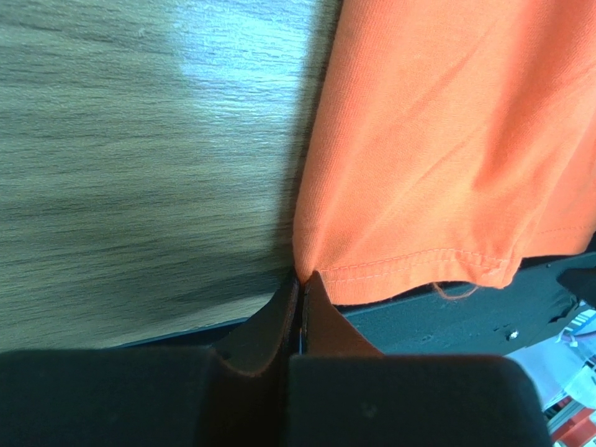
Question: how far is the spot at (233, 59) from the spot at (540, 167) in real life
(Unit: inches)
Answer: About 5.8 inches, straight-line.

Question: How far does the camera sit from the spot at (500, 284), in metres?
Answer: It's about 0.212 metres away.

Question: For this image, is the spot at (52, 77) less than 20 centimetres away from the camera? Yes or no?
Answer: yes

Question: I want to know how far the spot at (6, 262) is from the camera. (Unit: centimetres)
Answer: Roughly 10.0 centimetres from the viewpoint.

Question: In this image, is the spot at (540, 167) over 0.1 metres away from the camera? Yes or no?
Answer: yes

